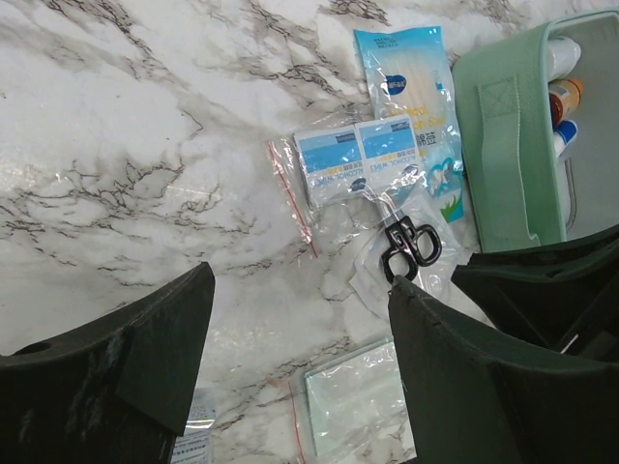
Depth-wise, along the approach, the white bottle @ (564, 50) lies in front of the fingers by 0.32 m.
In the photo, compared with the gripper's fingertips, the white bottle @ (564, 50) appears higher.
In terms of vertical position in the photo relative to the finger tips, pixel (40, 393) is further down.
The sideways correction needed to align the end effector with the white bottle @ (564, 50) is 0.27 m right.
